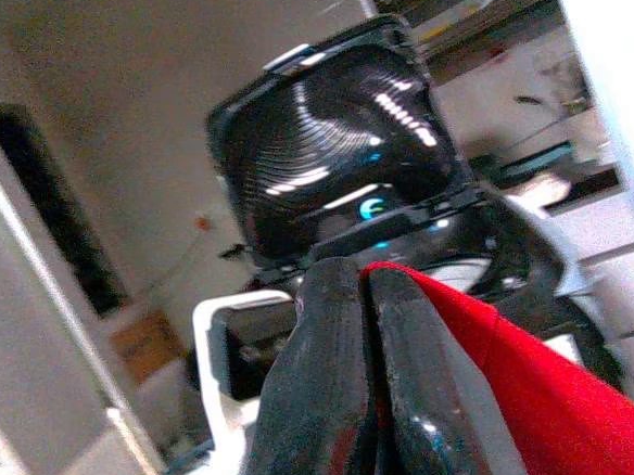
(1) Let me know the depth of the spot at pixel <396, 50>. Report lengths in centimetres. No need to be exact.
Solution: 88
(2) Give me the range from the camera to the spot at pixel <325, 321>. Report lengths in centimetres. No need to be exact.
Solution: 7
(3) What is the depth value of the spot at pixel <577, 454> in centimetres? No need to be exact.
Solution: 9
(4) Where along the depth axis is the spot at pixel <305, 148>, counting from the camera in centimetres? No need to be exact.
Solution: 97
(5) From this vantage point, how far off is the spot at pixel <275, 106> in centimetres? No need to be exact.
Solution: 99
